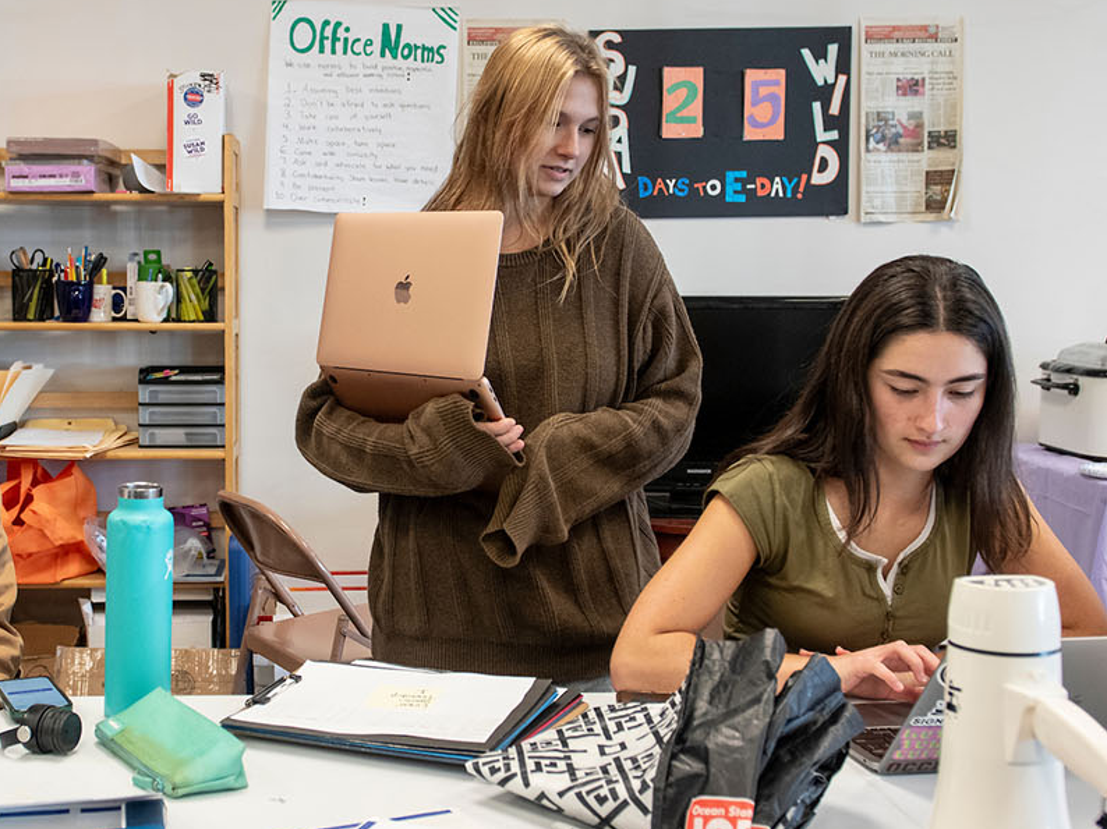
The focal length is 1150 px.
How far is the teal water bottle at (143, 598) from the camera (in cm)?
112.4
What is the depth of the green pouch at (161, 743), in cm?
103.1
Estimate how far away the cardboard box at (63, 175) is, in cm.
283.4
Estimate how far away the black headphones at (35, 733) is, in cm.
107.9
